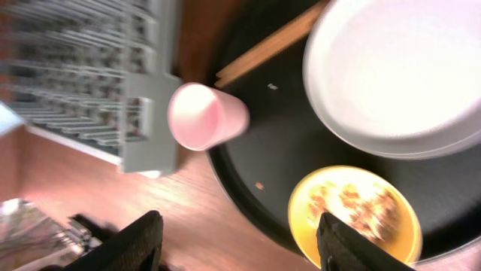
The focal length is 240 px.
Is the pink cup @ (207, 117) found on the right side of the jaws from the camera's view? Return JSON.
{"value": false}
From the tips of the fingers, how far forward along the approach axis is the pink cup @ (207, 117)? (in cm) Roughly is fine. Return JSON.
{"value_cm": 25}
